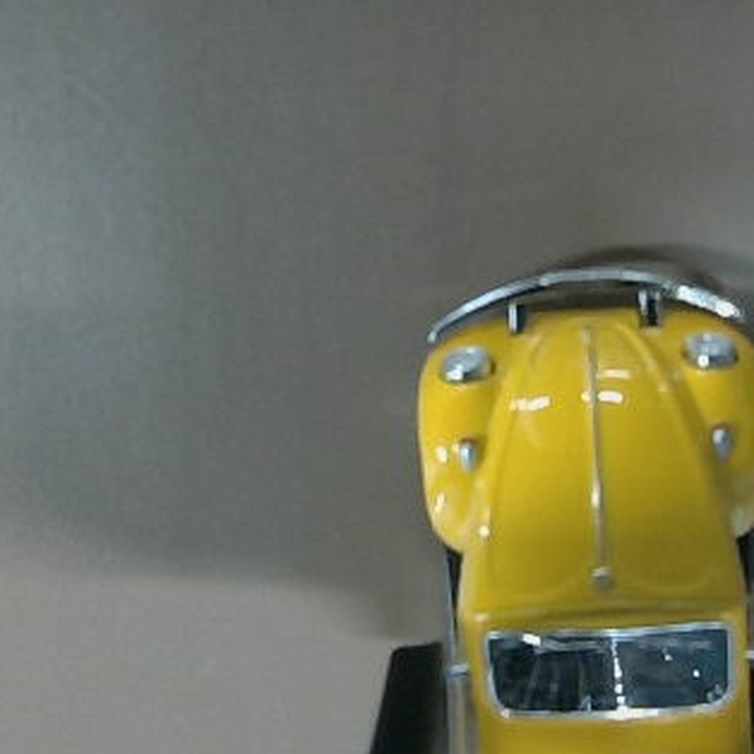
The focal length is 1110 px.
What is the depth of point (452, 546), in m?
0.147
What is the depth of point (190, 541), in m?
0.177
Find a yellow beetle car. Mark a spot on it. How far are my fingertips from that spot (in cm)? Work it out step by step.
Where the fingertips would meet: pixel (597, 718), depth ≈ 16.0 cm
Yellow beetle car: pixel (599, 531), depth ≈ 13.5 cm
Ahead = object depth − fingertip depth = 13.5 − 16.0 = -2.5 cm
Right of the fingertips ≈ -0.2 cm
Down from the fingertips ≈ -3.2 cm
Total distance = √(ahead² + right² + down²) = √((-2.5)² + (-0.2)² + (-3.2)²) = 4.1 cm
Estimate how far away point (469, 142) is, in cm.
16.1
